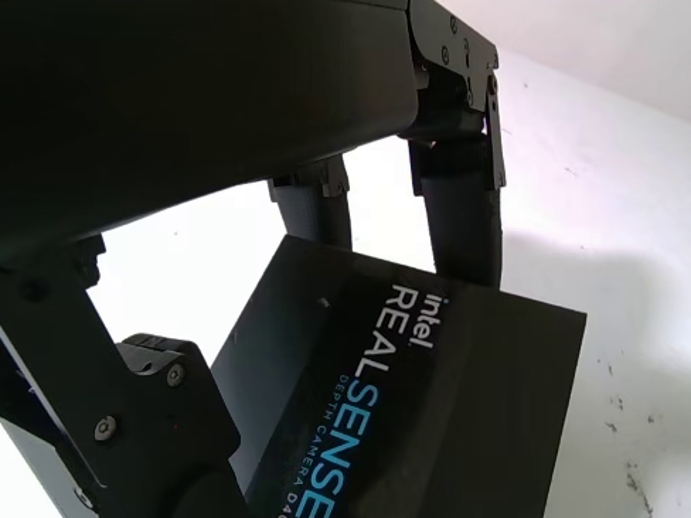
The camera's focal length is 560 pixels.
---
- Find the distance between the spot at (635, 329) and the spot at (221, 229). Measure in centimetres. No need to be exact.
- Roughly 26 cm.
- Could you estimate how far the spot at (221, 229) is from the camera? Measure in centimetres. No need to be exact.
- The depth is 30 cm.
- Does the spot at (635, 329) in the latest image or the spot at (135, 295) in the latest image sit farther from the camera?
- Looks like the spot at (635, 329) in the latest image.
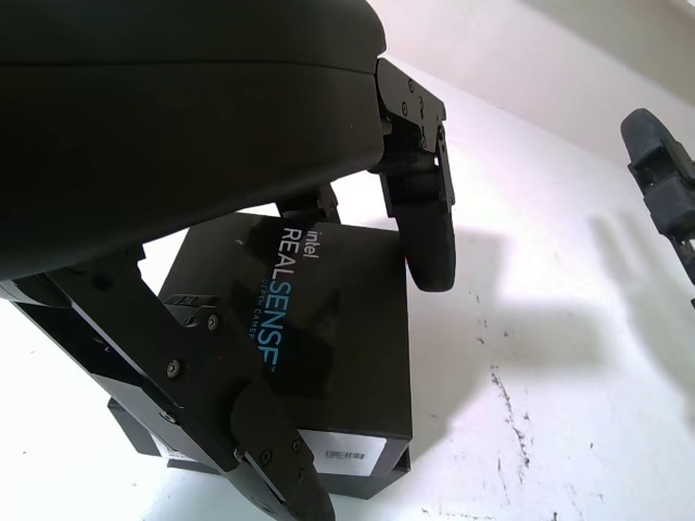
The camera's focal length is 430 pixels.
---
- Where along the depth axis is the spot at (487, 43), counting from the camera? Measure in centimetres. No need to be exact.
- 50 cm.
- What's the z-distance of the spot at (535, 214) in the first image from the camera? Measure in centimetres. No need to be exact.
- The depth is 37 cm.
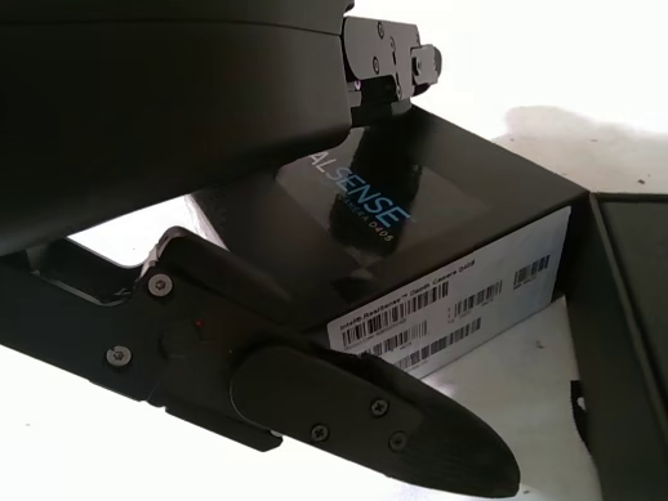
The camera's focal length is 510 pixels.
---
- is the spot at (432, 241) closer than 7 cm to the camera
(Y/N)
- N
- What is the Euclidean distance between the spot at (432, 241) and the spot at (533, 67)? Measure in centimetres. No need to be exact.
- I'd say 17 cm.
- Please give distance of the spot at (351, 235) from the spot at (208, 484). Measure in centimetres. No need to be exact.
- Approximately 7 cm.
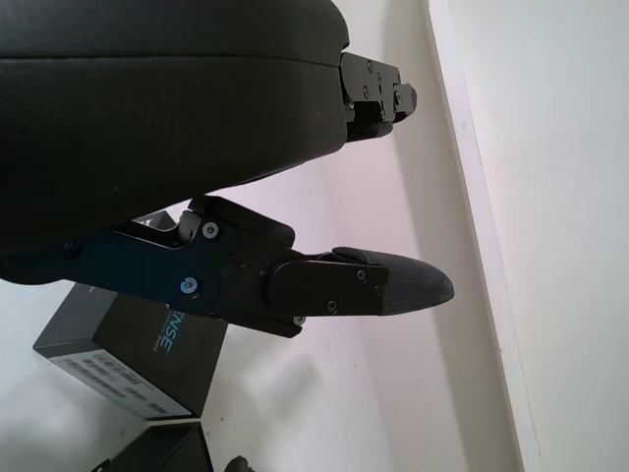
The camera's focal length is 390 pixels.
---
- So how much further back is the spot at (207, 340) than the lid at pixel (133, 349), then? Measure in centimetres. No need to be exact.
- I'd say 5 cm.
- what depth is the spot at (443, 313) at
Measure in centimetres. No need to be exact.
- That's 53 cm.
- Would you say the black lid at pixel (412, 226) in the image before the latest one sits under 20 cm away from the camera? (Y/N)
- Y
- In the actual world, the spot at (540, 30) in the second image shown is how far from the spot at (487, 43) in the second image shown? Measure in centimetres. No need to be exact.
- It comes to 6 cm.
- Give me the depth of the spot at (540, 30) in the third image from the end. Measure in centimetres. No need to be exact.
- It's about 49 cm away.
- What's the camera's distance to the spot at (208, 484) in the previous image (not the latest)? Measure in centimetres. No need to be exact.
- Somewhere near 12 cm.
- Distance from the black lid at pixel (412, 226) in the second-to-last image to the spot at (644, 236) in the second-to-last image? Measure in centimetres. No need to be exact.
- About 5 cm apart.
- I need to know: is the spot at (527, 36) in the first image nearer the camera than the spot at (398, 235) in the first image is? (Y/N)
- N
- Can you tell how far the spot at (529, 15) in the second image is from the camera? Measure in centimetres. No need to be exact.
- Looks like 47 cm.
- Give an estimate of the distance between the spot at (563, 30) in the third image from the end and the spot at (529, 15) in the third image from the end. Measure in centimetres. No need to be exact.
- That's roughly 5 cm.
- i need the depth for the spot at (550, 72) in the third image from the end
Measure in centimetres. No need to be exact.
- About 52 cm.
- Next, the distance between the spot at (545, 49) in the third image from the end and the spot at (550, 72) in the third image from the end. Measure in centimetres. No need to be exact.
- I'd say 3 cm.
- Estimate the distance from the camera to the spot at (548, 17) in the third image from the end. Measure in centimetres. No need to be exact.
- That's 48 cm.
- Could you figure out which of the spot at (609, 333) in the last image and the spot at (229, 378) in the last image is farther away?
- The spot at (609, 333) in the last image sits farther back.
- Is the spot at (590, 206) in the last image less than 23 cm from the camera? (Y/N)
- N
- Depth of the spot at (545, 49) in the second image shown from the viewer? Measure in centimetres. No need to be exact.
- 50 cm.
